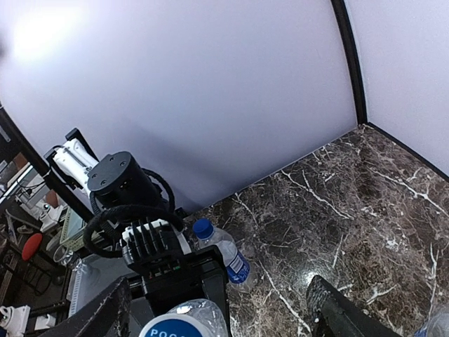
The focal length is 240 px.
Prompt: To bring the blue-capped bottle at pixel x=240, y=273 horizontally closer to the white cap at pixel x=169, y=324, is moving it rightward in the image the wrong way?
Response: yes

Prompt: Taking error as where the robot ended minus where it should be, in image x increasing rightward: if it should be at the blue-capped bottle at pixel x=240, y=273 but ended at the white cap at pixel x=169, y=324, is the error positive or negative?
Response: negative

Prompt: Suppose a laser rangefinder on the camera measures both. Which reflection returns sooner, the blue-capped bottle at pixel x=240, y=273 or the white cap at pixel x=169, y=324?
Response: the white cap

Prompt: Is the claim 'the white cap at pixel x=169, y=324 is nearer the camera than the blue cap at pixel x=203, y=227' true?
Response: yes

